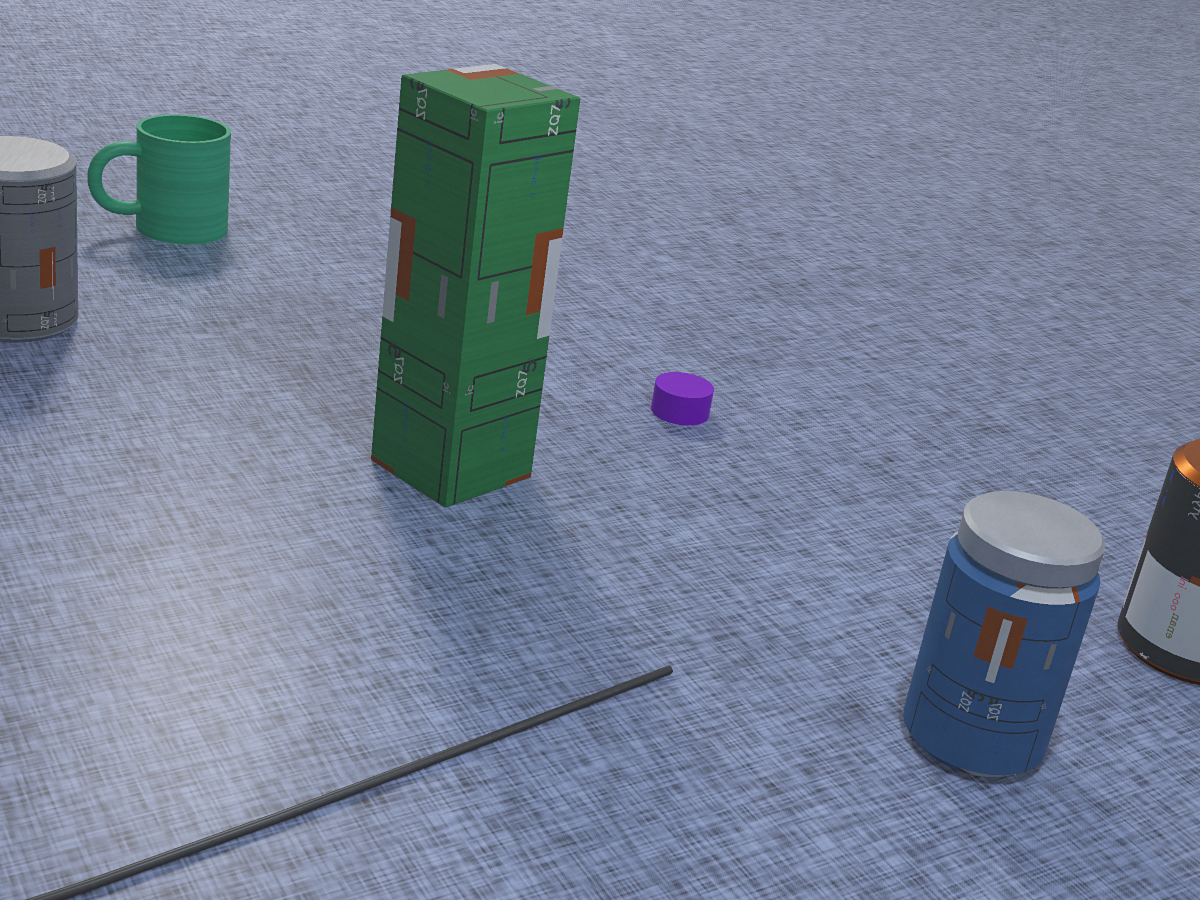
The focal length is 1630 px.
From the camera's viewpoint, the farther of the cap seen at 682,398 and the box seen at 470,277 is the cap.
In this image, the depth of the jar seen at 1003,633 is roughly 27.6 in.
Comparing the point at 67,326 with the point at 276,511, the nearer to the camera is the point at 276,511.
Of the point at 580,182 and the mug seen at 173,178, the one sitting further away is the point at 580,182.
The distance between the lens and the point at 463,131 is 31.7 in.
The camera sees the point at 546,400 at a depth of 40.6 in.
